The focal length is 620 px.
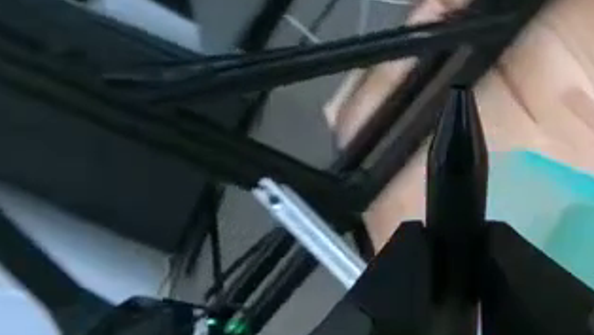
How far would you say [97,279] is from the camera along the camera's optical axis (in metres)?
3.168

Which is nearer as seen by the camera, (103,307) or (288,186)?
(288,186)

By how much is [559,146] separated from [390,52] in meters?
0.155

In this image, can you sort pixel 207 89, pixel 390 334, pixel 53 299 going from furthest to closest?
pixel 53 299, pixel 207 89, pixel 390 334

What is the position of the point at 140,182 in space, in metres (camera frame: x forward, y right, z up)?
(3.128, -0.733, -0.069)

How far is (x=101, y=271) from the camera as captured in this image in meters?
3.167

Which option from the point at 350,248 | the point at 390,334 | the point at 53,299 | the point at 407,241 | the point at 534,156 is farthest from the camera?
the point at 53,299

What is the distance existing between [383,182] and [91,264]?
2799 mm

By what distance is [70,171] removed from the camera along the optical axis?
9.821ft

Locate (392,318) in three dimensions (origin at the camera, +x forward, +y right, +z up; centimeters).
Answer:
(7.0, 1.1, -1.7)

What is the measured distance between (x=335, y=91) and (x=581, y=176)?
0.419 m

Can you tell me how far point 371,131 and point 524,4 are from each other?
0.638 feet

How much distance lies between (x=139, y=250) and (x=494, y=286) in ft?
10.634

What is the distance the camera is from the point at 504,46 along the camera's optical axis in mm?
504

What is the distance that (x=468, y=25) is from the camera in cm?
49.1

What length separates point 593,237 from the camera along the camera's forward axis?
0.366 m

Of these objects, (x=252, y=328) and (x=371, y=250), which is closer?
(x=371, y=250)

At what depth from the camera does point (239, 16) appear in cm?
94.1

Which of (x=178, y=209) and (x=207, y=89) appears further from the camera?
(x=178, y=209)

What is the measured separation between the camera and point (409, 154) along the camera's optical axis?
1.859ft

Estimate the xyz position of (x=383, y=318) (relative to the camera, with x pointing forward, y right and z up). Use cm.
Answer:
(6.9, 1.0, -1.7)

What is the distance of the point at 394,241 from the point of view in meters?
0.095

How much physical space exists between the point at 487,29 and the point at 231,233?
2.615 metres
